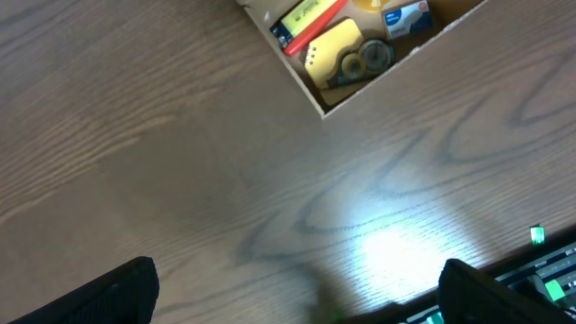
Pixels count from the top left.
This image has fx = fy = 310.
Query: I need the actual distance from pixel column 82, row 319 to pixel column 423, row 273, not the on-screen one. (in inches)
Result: 16.8 inches
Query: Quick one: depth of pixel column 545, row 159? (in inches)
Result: 14.7 inches
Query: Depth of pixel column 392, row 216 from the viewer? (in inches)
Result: 15.9 inches
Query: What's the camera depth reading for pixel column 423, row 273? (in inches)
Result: 16.0 inches
